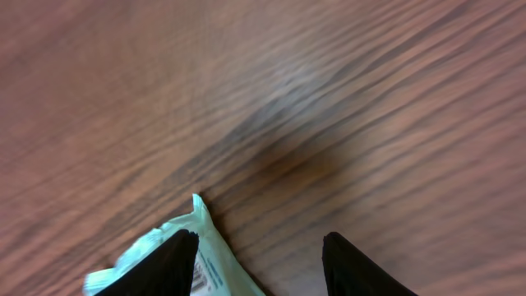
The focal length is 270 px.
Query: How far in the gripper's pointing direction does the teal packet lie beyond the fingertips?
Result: 2.5 centimeters
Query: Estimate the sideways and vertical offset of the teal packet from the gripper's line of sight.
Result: left 2.0 centimeters, down 4.8 centimeters
